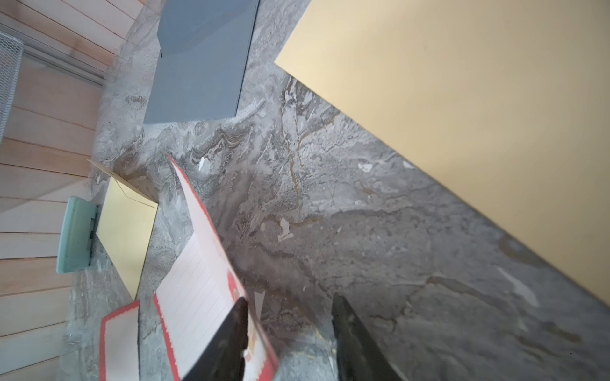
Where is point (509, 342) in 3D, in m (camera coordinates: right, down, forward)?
(0.070, 0.049, 0.078)

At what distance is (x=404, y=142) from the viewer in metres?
0.106

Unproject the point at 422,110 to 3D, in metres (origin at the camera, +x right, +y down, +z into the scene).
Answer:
(0.055, -0.035, 0.103)

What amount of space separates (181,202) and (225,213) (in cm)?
7.8

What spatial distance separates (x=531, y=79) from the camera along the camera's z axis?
0.277 feet

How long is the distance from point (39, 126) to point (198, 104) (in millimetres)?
554

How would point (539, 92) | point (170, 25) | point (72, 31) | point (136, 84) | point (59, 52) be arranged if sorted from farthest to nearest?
point (59, 52), point (72, 31), point (136, 84), point (170, 25), point (539, 92)

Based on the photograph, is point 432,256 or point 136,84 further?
point 136,84

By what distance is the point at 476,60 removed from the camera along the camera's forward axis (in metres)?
0.094

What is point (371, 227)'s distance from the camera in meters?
0.109

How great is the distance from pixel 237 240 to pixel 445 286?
0.427ft

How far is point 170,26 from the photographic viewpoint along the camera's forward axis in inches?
11.99

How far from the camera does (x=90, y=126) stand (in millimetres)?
529

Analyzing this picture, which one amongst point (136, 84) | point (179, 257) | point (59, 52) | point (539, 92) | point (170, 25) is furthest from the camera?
point (59, 52)

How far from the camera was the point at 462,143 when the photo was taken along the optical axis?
0.093 meters

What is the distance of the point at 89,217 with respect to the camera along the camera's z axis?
375 millimetres

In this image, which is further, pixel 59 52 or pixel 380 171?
pixel 59 52

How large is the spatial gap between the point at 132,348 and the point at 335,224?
276mm

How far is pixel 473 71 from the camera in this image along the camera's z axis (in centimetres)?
9.4

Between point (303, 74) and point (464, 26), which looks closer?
point (464, 26)

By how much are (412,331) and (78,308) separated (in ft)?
1.838

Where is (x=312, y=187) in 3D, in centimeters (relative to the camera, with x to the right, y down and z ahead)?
(0.4, -0.2, 13.1)

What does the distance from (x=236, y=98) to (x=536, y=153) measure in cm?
19.0
